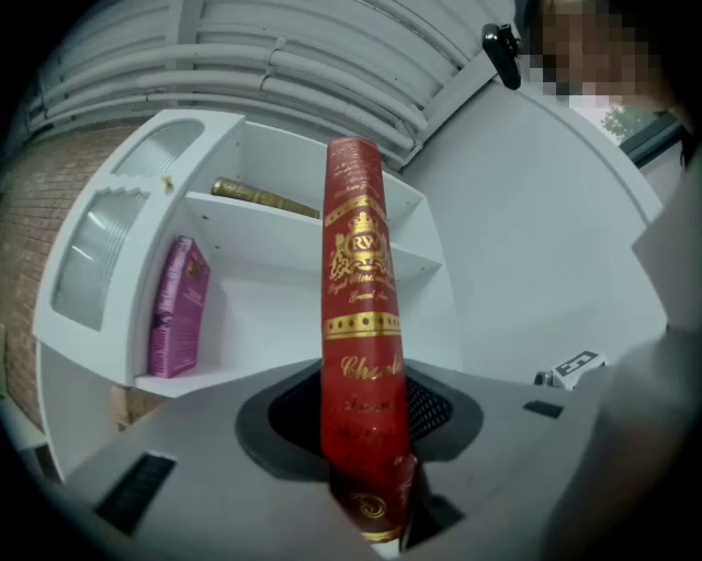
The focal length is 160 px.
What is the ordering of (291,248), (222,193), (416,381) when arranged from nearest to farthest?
(416,381)
(222,193)
(291,248)

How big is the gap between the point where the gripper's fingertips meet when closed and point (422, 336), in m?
0.481

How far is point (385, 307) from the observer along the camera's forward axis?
78 mm

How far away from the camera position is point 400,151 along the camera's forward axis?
954mm

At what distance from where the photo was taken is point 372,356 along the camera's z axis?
0.226 feet

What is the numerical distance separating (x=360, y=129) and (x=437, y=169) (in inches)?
22.14

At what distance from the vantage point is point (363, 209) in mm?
94

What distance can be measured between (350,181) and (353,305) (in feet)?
0.265

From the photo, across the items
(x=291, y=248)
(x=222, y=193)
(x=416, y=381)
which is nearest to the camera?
(x=416, y=381)

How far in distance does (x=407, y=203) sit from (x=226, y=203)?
0.616m

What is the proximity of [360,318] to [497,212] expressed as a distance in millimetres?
896

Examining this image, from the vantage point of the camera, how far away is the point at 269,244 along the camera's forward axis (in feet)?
1.213

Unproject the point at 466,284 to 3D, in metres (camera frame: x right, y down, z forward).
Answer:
(0.541, 0.024, 0.709)

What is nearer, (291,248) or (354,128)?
(291,248)

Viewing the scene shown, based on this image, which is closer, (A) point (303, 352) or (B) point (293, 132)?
(A) point (303, 352)

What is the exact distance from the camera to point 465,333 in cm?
67.2

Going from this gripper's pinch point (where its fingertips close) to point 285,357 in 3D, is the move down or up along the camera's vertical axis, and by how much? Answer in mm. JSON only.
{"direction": "down", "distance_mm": 165}

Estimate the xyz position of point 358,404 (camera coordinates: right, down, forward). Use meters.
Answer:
(0.002, 0.056, 0.063)

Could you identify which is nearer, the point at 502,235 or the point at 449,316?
the point at 449,316

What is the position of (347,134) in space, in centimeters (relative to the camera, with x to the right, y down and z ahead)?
(-4.4, -90.4, 83.2)

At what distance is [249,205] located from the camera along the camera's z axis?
0.256 metres

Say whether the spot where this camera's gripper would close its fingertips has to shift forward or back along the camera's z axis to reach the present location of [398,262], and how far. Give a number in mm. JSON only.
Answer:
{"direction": "forward", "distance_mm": 363}

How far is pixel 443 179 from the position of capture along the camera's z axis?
87.9cm

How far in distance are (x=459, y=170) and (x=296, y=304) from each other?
3.642ft

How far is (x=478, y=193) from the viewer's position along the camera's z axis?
67.2 cm

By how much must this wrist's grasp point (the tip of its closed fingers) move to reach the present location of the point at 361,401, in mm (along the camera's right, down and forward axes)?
(-5, 1, -46)

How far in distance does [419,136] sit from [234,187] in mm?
1330
